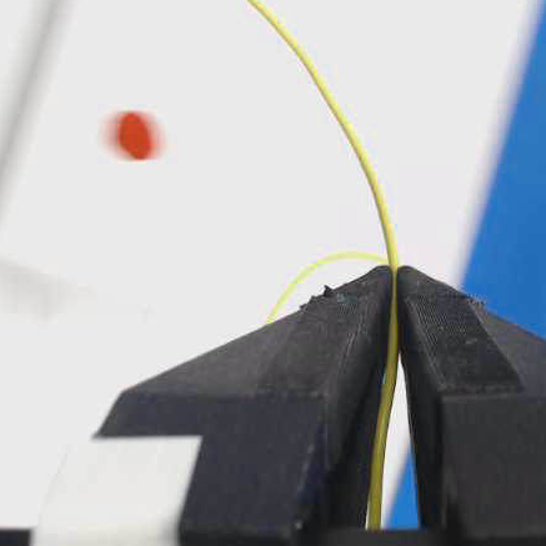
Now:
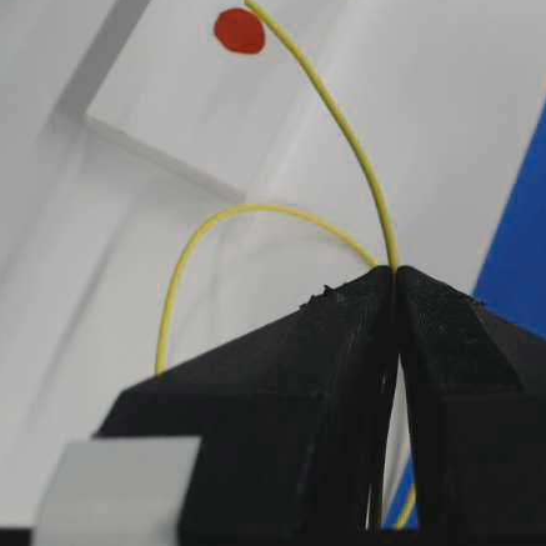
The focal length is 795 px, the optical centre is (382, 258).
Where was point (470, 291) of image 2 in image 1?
hidden
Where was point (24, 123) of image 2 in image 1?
out of view
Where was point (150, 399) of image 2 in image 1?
on the gripper
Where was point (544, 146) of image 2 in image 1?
[495, 183]
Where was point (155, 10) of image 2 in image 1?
[34, 130]
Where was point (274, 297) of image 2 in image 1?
hidden
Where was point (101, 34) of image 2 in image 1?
out of view
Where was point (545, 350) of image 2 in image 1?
on the gripper
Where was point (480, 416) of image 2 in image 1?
on the gripper
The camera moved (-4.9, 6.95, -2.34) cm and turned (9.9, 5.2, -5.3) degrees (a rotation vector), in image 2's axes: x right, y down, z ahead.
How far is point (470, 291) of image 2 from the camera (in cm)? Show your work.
Same point in image 1: hidden, so can't triangulate
Depth by eye: about 28.8 cm
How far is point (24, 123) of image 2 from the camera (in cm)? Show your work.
Same point in image 1: out of view, so can't triangulate
Depth by eye: about 24.6 cm
